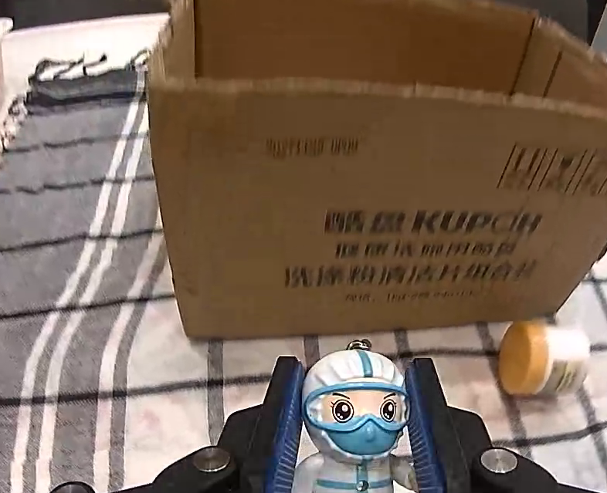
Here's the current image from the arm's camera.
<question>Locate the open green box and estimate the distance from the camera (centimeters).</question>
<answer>I can't see the open green box here.</answer>
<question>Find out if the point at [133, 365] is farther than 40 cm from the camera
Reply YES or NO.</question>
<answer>NO</answer>
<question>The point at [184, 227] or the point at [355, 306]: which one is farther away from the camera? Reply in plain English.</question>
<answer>Comparing how far the point at [184, 227] and the point at [355, 306] are from the camera, the farther is the point at [355, 306].</answer>
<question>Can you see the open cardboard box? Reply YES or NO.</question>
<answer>YES</answer>
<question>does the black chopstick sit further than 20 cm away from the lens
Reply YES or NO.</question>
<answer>There isn't a black chopstick in this view.</answer>
